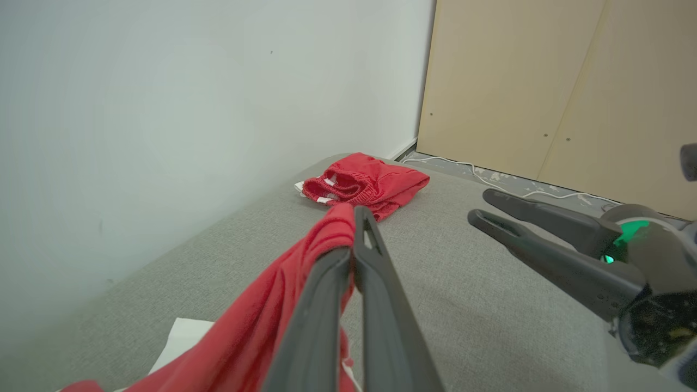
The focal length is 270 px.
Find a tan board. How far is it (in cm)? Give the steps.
Pixel: (509, 44)
Edges: (428, 69), (572, 89)
Span in pixels = sqrt((572 - 428)^2 + (89 - 69)^2) = 145 px
Real span ≈ 56.0 cm
Depth = focal length * real span / span in pixels = 270 * 56.0 / 145 = 104.3 cm
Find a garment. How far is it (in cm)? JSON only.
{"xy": [361, 181], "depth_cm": 38.1}
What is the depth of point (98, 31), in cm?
31.2
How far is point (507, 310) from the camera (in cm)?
27.4
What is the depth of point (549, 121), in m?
1.033
